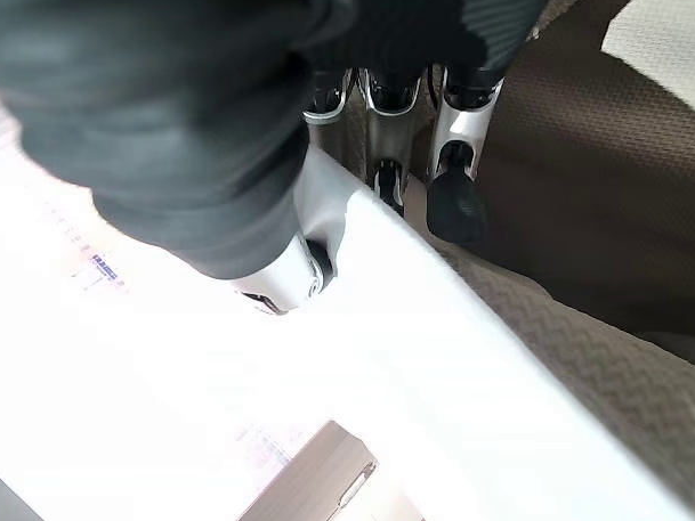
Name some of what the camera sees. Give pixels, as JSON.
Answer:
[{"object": "white cloth", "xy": [477, 361]}]

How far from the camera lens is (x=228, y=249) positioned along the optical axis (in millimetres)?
69

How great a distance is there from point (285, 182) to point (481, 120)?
0.232 feet

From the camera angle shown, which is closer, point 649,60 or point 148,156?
point 148,156

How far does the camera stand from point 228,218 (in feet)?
0.210

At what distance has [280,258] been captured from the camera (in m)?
0.080

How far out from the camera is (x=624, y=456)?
0.260 ft

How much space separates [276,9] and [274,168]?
0.022 m

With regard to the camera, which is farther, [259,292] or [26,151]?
[259,292]

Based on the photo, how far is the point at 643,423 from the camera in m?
0.084

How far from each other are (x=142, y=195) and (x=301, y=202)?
4.6 cm

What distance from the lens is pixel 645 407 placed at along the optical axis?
0.086 meters

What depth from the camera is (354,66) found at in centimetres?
6.8

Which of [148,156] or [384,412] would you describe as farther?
[384,412]

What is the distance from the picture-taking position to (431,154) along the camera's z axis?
0.385 ft

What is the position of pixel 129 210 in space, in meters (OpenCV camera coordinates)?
(-0.037, -0.009, 0.060)

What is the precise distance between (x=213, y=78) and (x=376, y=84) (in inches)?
3.05

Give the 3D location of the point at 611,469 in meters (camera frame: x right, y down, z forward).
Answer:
(0.060, 0.047, 0.081)
